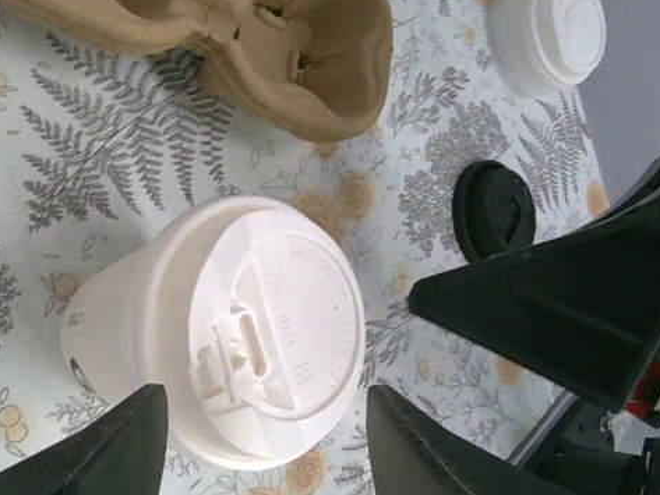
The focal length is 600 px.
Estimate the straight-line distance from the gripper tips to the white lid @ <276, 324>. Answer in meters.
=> approx. 0.04 m
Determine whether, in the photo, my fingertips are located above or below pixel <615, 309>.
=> below
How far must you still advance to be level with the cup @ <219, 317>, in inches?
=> approx. 1 in
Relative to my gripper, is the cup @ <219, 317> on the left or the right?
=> left
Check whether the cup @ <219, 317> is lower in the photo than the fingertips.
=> no
